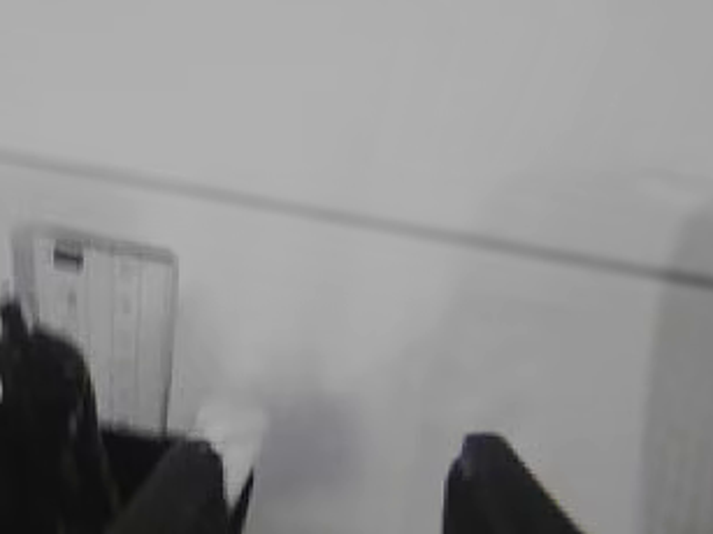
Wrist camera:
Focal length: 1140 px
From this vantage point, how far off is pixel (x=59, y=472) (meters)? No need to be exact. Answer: 0.24m
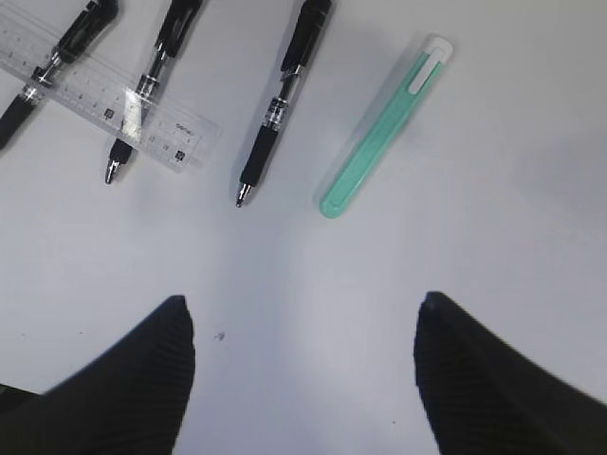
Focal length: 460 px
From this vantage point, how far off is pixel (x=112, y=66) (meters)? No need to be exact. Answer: 0.29m
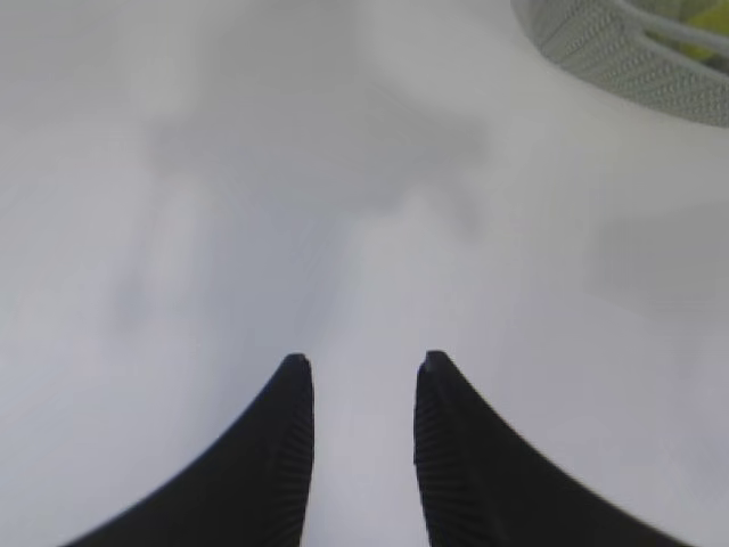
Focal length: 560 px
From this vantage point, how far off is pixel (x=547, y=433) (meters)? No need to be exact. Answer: 0.28m
